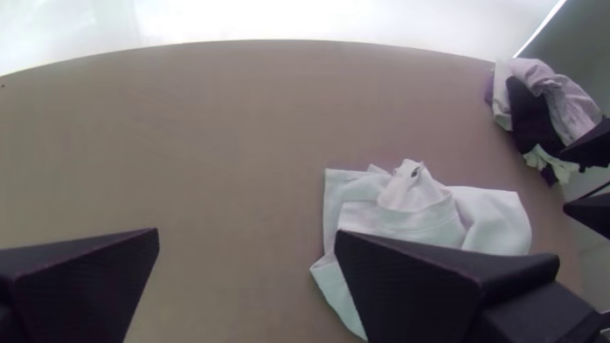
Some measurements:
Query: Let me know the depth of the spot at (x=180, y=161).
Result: Close to 34cm.
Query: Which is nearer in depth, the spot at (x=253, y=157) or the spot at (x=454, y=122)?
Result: Should be the spot at (x=253, y=157).
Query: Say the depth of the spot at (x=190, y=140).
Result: Depth: 36cm.
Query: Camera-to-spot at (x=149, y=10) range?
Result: It's roughly 45cm from the lens.
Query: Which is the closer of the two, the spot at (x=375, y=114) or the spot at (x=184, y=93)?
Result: The spot at (x=184, y=93) is the nearer one.
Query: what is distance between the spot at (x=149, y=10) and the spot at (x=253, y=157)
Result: roughly 37cm
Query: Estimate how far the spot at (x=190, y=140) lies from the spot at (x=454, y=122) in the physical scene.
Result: About 46cm, straight-line.
